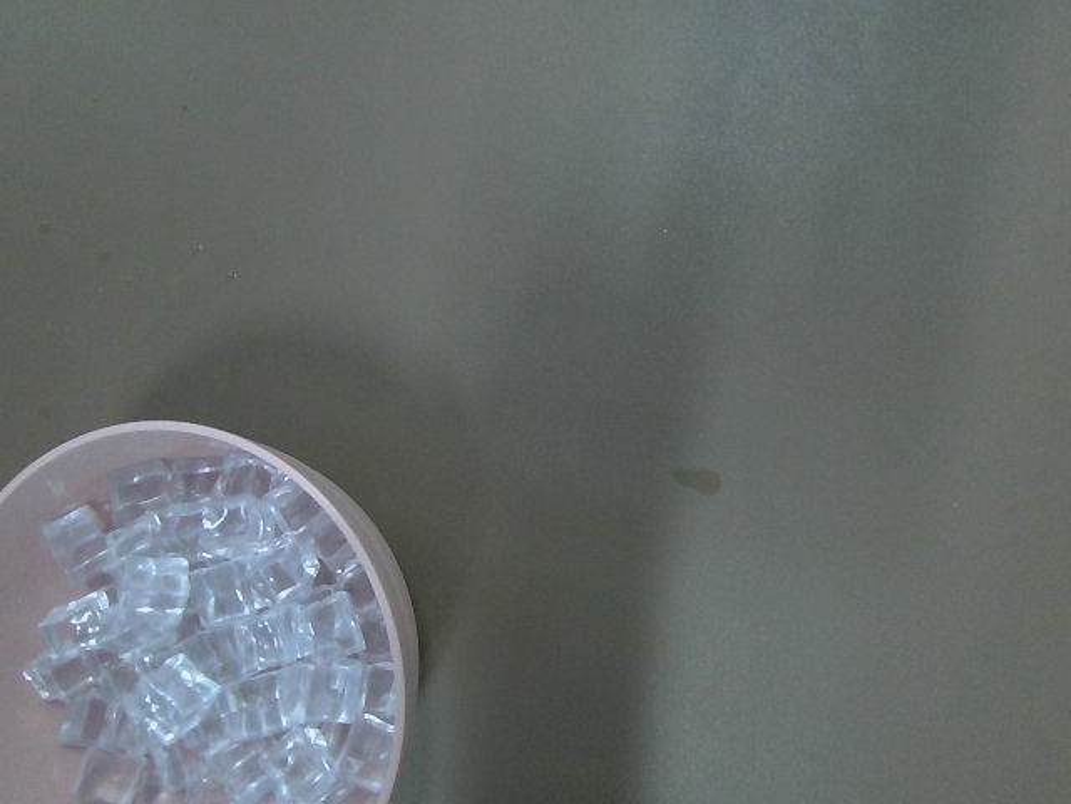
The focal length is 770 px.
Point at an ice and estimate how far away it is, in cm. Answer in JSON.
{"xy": [72, 623], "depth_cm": 33.7}
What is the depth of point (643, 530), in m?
0.36
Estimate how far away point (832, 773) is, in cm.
34.0
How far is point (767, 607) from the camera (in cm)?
34.7
